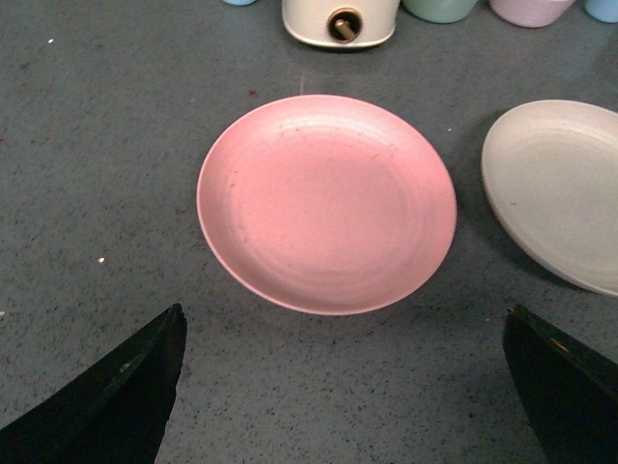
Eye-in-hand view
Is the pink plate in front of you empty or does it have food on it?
It is empty.
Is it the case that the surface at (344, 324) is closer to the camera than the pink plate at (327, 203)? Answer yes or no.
yes
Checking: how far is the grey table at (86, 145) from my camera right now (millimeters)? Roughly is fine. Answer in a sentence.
That's 374 millimetres.
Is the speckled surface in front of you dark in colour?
Yes, it is dark grey.
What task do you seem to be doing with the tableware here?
You seem to be arranging or picking up dishes on a table.
